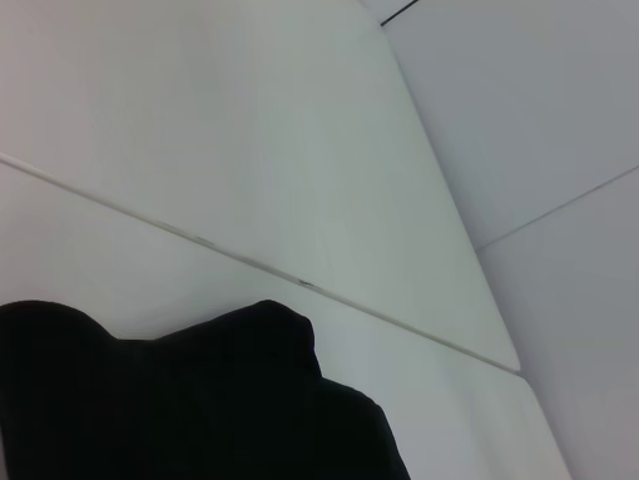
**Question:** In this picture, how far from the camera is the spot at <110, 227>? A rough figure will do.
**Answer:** approx. 0.38 meters

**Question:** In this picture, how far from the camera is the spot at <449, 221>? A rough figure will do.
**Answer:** approx. 0.94 meters

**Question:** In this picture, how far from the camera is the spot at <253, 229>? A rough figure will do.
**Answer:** approx. 0.51 meters

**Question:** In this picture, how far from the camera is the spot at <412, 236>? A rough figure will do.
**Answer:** approx. 0.79 meters

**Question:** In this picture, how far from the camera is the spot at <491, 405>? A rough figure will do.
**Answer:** approx. 0.75 meters

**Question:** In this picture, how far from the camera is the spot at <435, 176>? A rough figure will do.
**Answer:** approx. 0.99 meters

